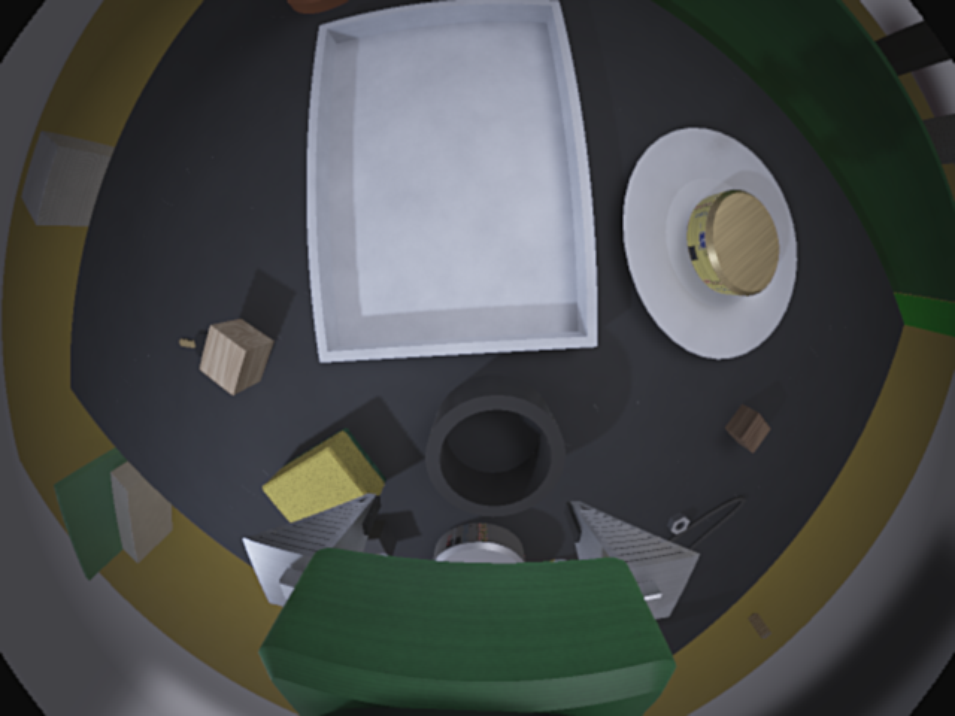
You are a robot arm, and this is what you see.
So is the block @ (235, 355) closer to the fingertips, or the sponge @ (324, 478)? the sponge
How far should the end effector advance along its axis to be level with the tray @ (448, 184)? 0.149 meters
Fingertips: closer than 0.37 meters to the spot at pixel (426, 402)? yes
I need to line up with the plate @ (666, 248). How far sideways? right: 0.148 meters
Is the gripper going to be short of the block @ (381, 539) even after moving 0.23 meters in the direction it points? no
Based on this wrist cam shot, is the cube @ (748, 427) left of where the TCP is now? no
